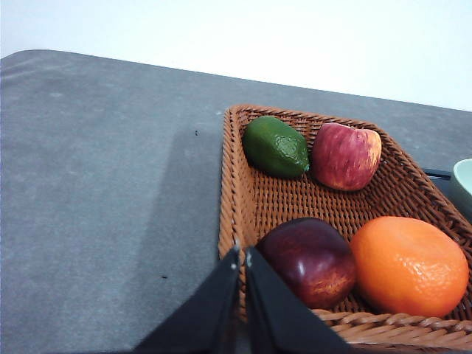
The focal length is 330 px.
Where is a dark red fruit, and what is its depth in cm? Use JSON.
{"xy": [309, 259], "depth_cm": 20.0}
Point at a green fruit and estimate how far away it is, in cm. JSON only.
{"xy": [276, 147], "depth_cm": 34.9}
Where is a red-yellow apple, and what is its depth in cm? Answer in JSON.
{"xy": [346, 156], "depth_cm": 33.4}
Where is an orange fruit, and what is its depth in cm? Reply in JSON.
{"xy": [409, 264], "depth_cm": 21.0}
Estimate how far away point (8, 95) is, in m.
0.465
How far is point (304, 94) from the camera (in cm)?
69.3
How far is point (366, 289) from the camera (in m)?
0.225
